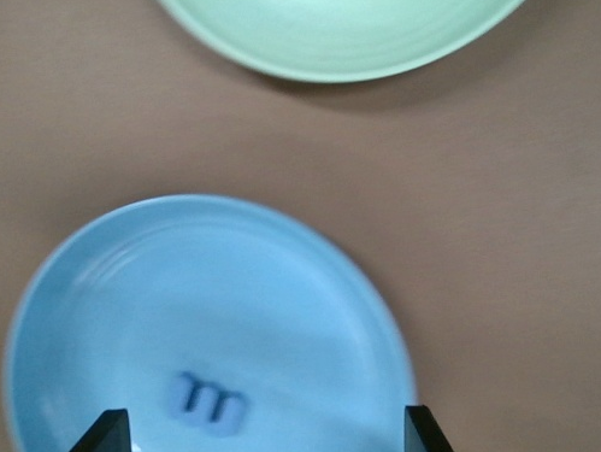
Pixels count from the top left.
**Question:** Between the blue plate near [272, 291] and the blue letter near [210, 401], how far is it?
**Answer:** It comes to 68mm.

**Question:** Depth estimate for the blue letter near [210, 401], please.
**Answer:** Estimated at 240mm.

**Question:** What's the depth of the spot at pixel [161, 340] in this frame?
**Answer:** The camera is 245mm from the spot at pixel [161, 340].

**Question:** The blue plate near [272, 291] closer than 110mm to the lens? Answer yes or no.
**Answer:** No

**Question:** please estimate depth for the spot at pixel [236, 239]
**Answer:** Looks like 232mm.

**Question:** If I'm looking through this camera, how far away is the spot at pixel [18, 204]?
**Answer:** Approximately 252mm.

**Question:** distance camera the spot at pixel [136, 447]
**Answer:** The spot at pixel [136, 447] sits about 250mm away.

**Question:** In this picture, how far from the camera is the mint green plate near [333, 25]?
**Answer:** 217mm, roughly.

